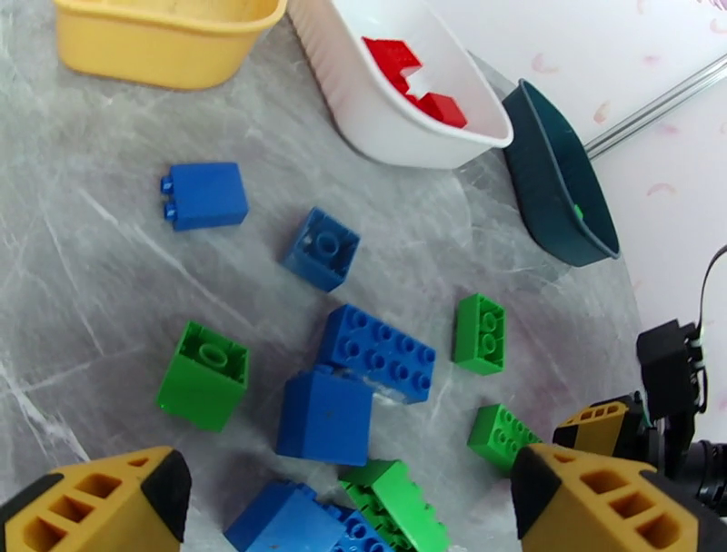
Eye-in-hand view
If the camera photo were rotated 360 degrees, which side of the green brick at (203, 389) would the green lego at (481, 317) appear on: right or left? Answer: Right.
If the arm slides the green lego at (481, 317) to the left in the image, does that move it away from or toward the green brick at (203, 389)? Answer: Toward.
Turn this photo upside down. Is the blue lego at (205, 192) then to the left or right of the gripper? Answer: Right.
